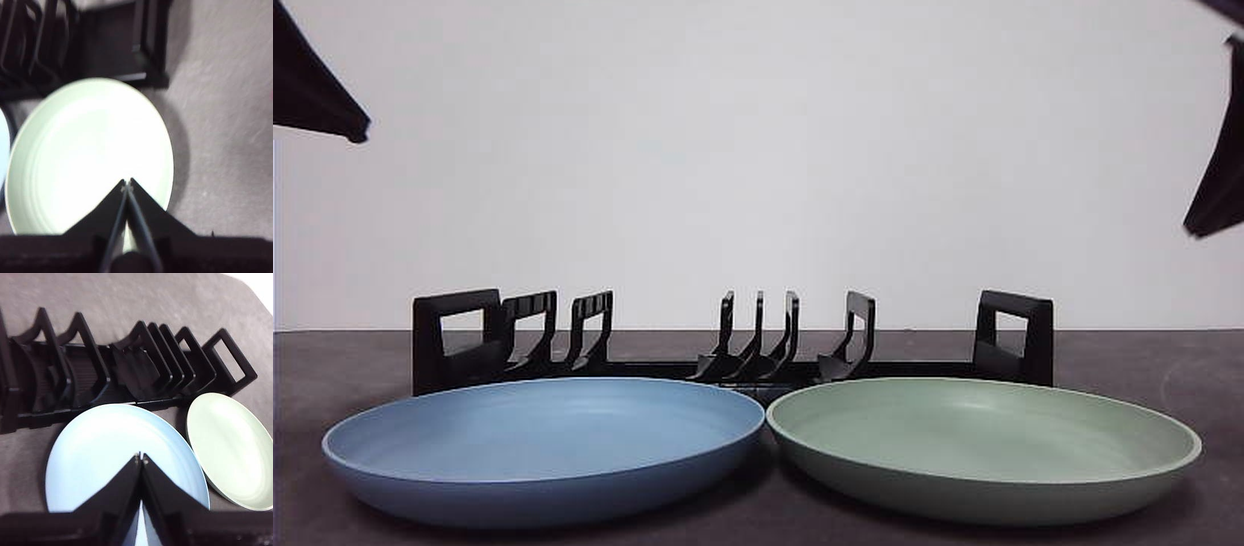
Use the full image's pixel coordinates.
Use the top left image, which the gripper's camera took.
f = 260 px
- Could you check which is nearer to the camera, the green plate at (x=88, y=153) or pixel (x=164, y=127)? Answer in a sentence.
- Of pixel (x=164, y=127) and the green plate at (x=88, y=153), the one nearer the lens is pixel (x=164, y=127).
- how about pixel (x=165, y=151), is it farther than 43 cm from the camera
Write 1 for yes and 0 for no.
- 0
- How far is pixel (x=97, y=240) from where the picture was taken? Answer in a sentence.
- The range from the camera to pixel (x=97, y=240) is 6.3 cm.
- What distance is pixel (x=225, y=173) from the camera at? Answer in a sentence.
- Pixel (x=225, y=173) appears at a camera distance of 23.1 cm.
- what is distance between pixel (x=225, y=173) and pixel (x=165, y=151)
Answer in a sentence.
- Going straight from pixel (x=225, y=173) to pixel (x=165, y=151) covers 5.6 cm.
